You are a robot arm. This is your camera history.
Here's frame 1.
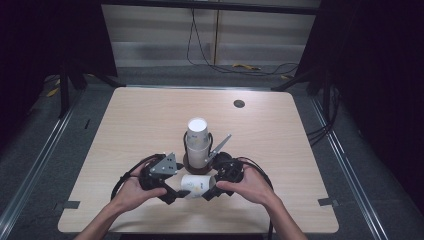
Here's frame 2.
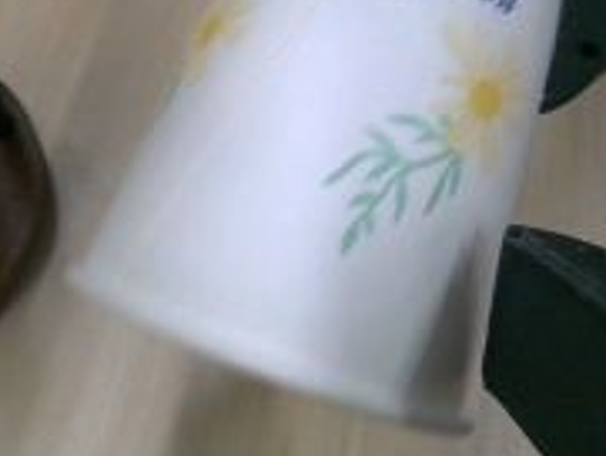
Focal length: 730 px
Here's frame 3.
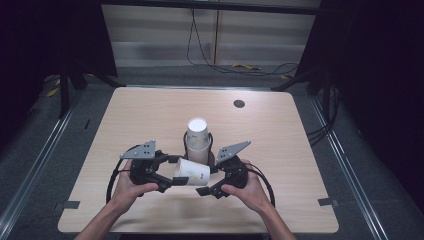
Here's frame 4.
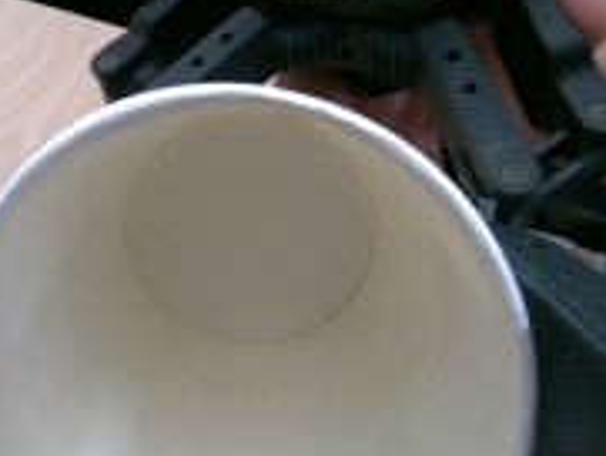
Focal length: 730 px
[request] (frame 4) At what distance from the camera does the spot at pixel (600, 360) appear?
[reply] ~0.077 m
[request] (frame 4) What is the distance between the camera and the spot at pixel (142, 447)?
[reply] ~0.106 m
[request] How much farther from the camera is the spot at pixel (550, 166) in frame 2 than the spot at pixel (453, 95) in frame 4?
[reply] 0.046 m
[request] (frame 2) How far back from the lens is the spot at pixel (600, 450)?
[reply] ~0.076 m
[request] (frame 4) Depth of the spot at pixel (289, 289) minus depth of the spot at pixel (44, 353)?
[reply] ~0.040 m
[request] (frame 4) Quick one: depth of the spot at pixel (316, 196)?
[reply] ~0.124 m
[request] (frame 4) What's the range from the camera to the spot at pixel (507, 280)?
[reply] ~0.083 m
